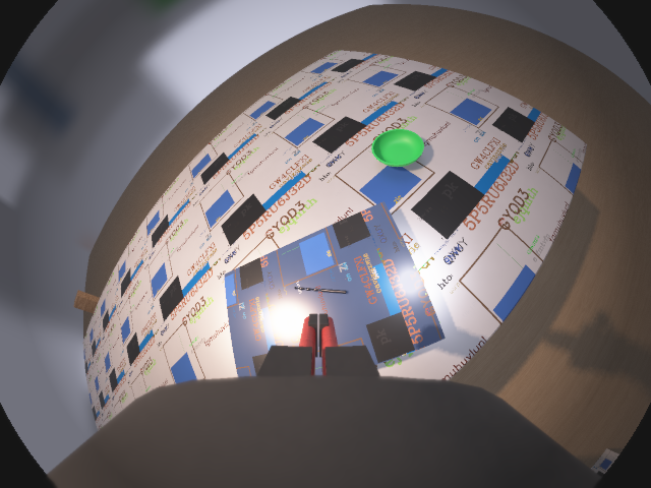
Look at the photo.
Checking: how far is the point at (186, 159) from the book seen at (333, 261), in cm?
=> 263.1
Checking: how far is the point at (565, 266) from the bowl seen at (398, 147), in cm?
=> 95.8
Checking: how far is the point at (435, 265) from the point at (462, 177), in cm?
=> 13.6
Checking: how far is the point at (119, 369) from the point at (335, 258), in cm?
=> 72.4
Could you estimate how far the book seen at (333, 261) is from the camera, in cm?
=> 25.8
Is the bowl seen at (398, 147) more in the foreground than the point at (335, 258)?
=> no
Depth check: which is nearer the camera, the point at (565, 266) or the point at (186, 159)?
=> point at (565, 266)
